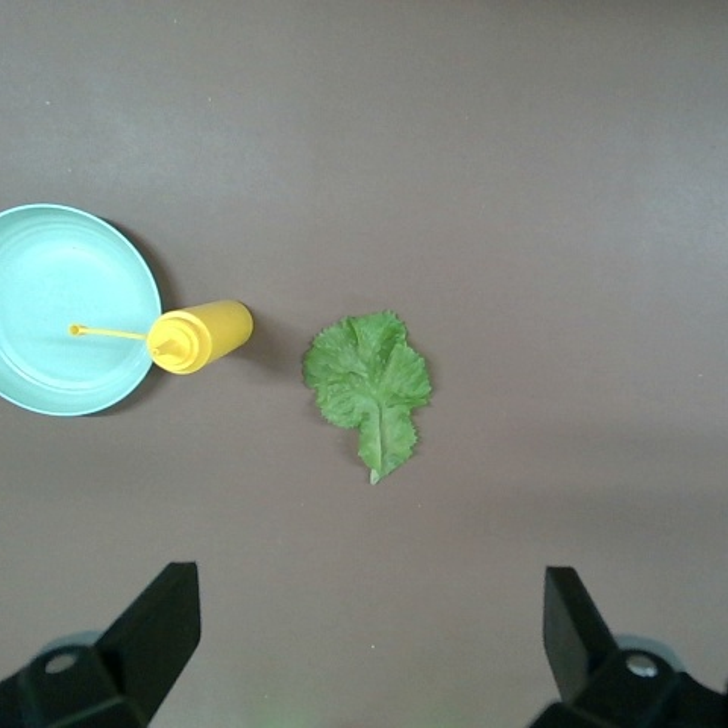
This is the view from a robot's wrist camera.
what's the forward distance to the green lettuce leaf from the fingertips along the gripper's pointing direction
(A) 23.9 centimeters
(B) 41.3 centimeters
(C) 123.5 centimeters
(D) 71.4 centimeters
(B) 41.3 centimeters

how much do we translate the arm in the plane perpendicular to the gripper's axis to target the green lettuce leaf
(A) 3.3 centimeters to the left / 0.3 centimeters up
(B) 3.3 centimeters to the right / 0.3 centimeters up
(A) 3.3 centimeters to the left / 0.3 centimeters up

